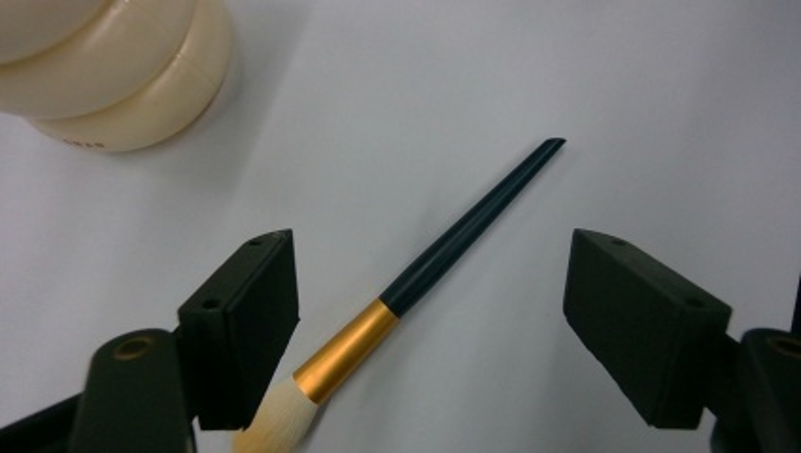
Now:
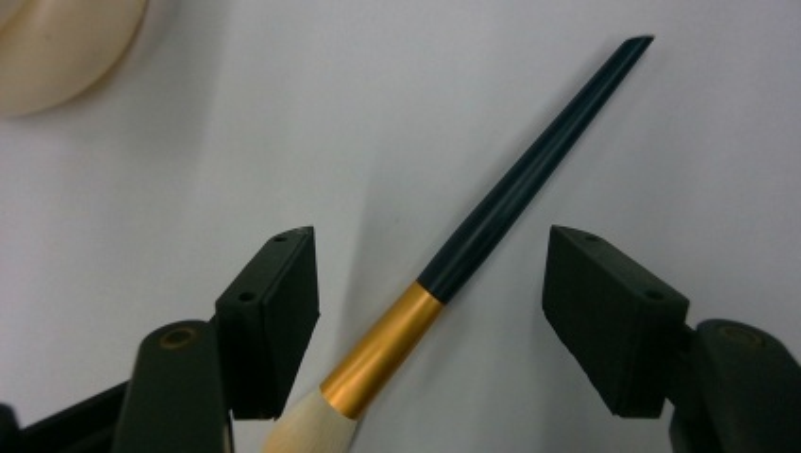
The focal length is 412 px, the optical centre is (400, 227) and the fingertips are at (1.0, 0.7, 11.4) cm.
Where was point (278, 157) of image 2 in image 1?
[292, 197]
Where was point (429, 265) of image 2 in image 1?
[390, 286]
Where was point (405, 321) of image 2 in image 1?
[366, 326]
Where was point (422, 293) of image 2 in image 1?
[381, 307]
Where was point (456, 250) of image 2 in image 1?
[411, 275]
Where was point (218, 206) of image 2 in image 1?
[241, 228]
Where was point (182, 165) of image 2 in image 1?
[221, 196]
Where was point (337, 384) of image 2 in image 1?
[307, 372]
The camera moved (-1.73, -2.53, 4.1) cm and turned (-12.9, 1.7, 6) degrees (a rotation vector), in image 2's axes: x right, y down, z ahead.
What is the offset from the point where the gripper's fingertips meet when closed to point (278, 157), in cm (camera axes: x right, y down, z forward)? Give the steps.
Same point in image 1: (292, 197)
Lens distortion: small
Without the rotation = (292, 197) rotated by (12.9, -1.7, -6) degrees = (266, 113)
Disparity in y = 113 - 157 = -44 px
Pixels from centre = 113 - 227 = -114 px
Depth = (focal length · move down - pixels from centre · move ahead) / disparity = (412 · (-2.53) - (-114) · 4.1) / (-44) = (-1042.36 - (-467.4)) / (-44) = -574.96 / (-44) = 13.1 cm
Right of the camera = (x - centre x) · depth / focal length = (278 - 400) · 13.1 / 412 = -3.9 cm
Down from the camera = (y - centre y) · depth / focal length = (157 - 227) · 13.1 / 412 = -2.2 cm
Offset = (right, down, depth) - fingertips = (-3.9, -2.2, 13.1) - (1.0, 0.7, 11.4) = (-4.9, -2.9, 1.7) cm
Is that point where the fingertips would close? no
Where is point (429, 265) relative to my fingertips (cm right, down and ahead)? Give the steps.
Same point in image 1: (390, 286)
Lens distortion: small
Without the rotation = (390, 286) rotated by (12.9, -1.7, -6) degrees = (379, 194)
Disparity in y = 194 - 265 = -71 px
Pixels from centre = 194 - 227 = -33 px
Depth = (focal length · move down - pixels from centre · move ahead) / disparity = (412 · (-2.53) - (-33) · 4.1) / (-71) = (-1042.36 - (-135.3)) / (-71) = -907.06 / (-71) = 12.8 cm
Right of the camera = (x - centre x) · depth / focal length = (429 - 400) · 12.8 / 412 = 0.9 cm
Down from the camera = (y - centre y) · depth / focal length = (265 - 227) · 12.8 / 412 = 1.2 cm
Offset = (right, down, depth) - fingertips = (0.9, 1.2, 12.8) - (1.0, 0.7, 11.4) = (-0.1, 0.5, 1.4) cm
Is that point where the fingertips would close? maybe
